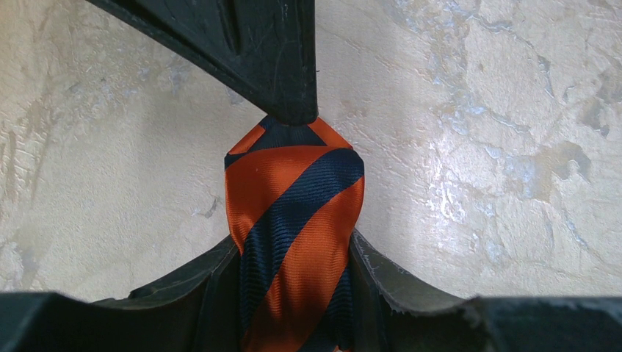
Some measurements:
The distance from the camera to the surface at (86, 133) is 184mm.
The depth of the surface at (117, 83) is 189mm.
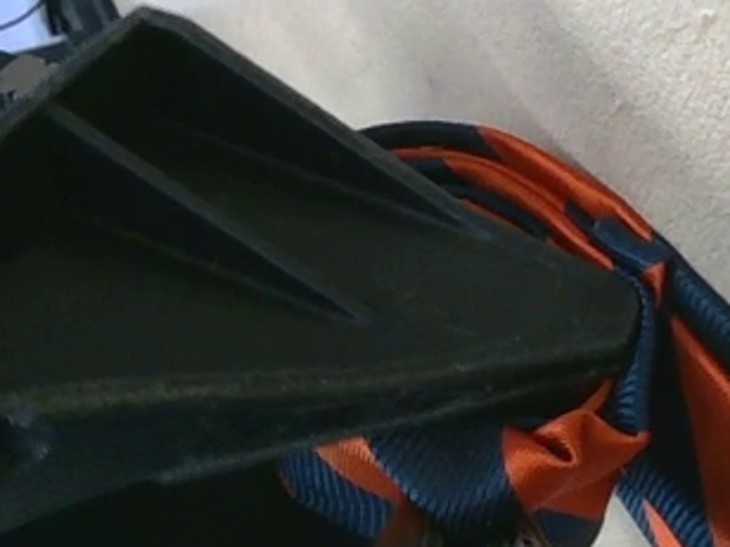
The distance from the camera to the surface at (667, 380) is 139mm.
The depth of the surface at (380, 254) is 135mm.
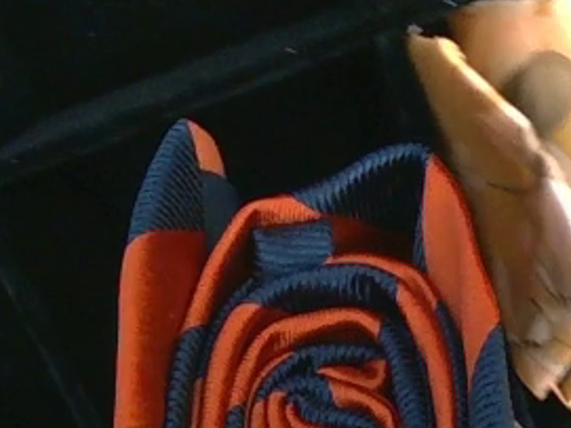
The distance from the camera to the surface at (437, 85) is 153mm.
The depth of the surface at (338, 372) is 107mm.
